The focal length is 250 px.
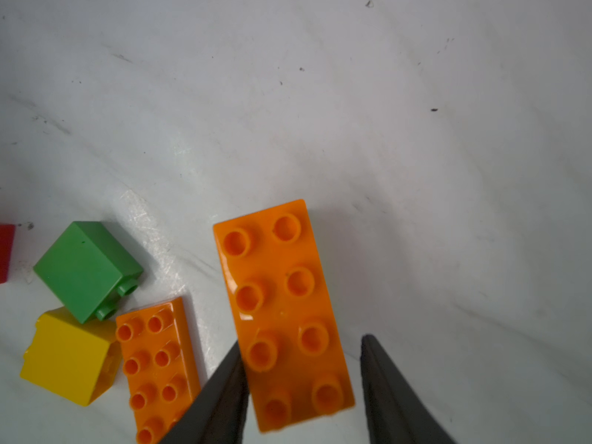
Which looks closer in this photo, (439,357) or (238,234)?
(238,234)

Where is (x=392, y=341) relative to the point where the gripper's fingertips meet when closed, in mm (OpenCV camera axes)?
(47, 13, 37)

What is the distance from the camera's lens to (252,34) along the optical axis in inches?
5.59

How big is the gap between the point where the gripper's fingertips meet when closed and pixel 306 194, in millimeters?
74

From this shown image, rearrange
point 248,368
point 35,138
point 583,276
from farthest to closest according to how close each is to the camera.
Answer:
point 35,138 > point 583,276 > point 248,368

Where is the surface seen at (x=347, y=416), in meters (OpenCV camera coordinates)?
(0.028, 0.096, 0.134)

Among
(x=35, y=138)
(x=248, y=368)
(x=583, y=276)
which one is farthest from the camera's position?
(x=35, y=138)

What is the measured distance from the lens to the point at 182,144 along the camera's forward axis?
144mm

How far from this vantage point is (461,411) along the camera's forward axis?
0.130 metres

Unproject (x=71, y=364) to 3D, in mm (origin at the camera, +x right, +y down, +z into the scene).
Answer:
(-110, 65, 129)

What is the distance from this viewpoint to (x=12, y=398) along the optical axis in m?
0.148

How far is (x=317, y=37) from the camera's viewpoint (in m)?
0.139

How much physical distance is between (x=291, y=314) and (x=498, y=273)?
123mm

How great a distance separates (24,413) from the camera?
0.147 m

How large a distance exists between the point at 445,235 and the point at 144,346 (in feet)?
0.551

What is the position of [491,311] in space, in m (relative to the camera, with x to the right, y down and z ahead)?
(0.105, 0.045, 0.130)

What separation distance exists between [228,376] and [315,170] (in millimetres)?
99

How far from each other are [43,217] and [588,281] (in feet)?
0.995

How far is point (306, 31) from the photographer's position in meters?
0.140

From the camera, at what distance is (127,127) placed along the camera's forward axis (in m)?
0.146

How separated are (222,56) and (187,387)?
168 millimetres

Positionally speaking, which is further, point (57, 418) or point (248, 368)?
point (57, 418)

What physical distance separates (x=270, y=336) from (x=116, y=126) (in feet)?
0.478

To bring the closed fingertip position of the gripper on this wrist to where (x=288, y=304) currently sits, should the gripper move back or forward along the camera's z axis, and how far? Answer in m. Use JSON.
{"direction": "back", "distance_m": 0.019}

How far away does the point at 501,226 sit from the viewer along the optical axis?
0.131 metres

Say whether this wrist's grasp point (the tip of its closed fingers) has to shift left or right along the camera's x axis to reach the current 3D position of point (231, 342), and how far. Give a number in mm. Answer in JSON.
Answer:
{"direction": "left", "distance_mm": 40}
